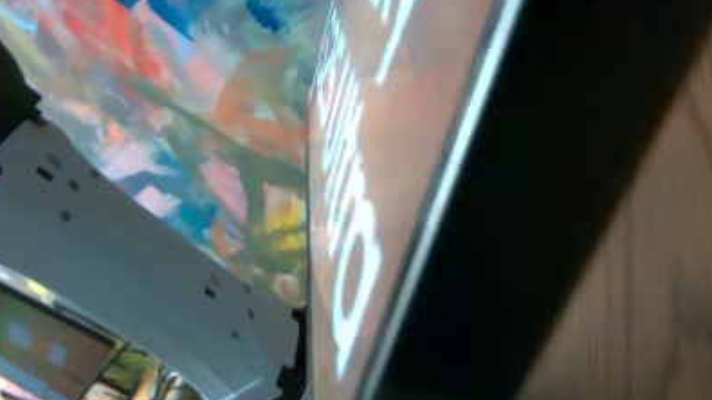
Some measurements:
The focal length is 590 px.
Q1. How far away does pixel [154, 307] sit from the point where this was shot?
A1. The depth at pixel [154, 307] is 30.5 cm.

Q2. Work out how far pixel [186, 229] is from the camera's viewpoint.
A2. From the viewpoint of this photo, pixel [186, 229] is 139.4 cm away.

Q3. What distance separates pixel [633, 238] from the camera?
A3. From the viewpoint of this photo, pixel [633, 238] is 37.7 cm away.

